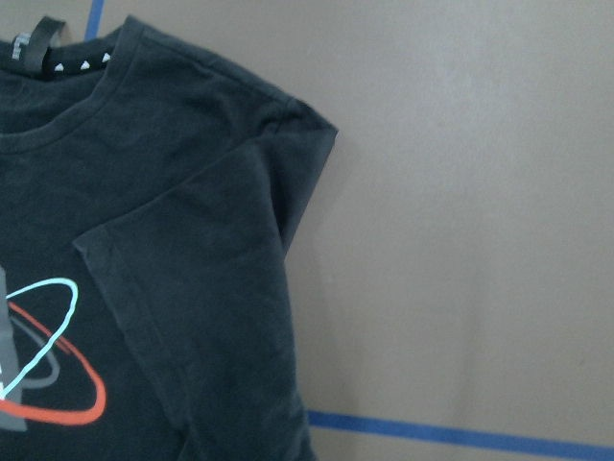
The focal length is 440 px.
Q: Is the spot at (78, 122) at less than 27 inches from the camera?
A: Yes
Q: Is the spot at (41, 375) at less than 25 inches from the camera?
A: Yes
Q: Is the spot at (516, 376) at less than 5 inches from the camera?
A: No
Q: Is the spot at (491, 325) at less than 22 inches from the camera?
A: Yes
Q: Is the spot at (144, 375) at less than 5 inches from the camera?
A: No
